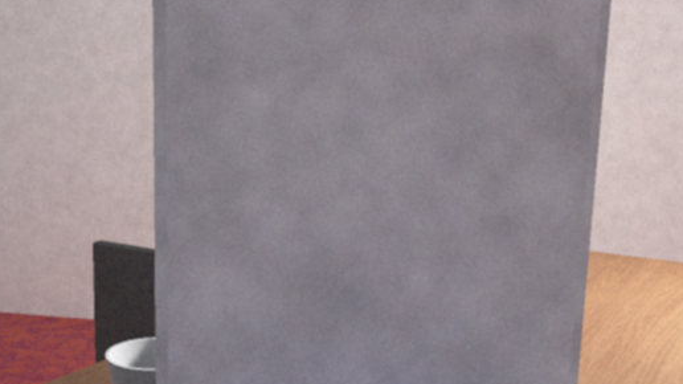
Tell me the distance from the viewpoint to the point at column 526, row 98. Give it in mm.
553

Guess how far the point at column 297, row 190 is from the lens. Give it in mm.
534

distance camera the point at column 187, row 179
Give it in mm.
520

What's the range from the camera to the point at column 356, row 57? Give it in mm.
529

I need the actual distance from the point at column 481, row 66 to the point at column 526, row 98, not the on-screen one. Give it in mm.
35

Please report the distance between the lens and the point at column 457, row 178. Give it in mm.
552

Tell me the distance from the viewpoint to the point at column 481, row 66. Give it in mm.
544

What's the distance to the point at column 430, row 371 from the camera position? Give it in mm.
568

